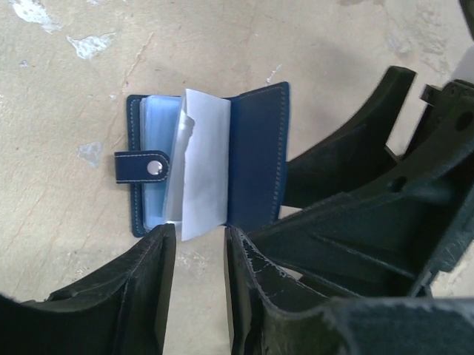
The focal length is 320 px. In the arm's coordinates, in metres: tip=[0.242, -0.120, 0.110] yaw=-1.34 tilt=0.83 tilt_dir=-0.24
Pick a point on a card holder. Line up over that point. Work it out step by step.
Card holder: at (260, 107)
Where the gripper would land: (146, 198)
Offset right in the image ≈ 0.061 m
Offset up in the image ≈ 0.064 m
Image right, in the arm's axes = (cos(yaw), sin(yaw)) = (cos(-1.34), sin(-1.34)) = (0.229, -0.973)
Image up, in the arm's axes = (-sin(yaw), cos(yaw)) = (0.973, 0.229)
Move = offset right × image right + offset up × image up = 0.061 × (0.229, -0.973) + 0.064 × (0.973, 0.229) = (0.076, -0.045) m
Goal = tip + move = (0.242, -0.120) + (0.076, -0.045) = (0.318, -0.165) m
Distance to move = √(0.076² + (-0.045)²) = 0.088 m
Lined up already (within 0.02 m)? 0.088 ≥ 0.02, so no
